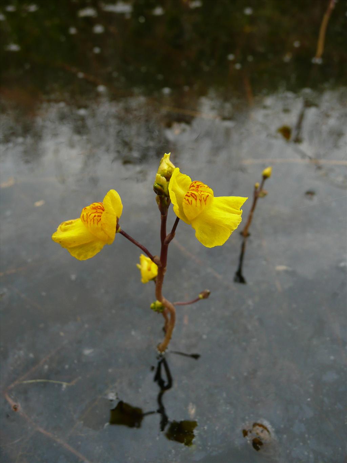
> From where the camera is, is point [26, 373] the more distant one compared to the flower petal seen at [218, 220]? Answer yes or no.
Yes
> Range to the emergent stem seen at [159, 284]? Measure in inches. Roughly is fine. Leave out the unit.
7
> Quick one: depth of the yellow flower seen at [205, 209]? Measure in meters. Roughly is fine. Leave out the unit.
0.15
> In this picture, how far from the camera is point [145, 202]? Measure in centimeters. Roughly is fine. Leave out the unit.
24
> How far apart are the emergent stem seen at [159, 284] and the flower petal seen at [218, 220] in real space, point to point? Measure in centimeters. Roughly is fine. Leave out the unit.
3
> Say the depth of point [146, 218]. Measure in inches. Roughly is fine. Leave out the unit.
9
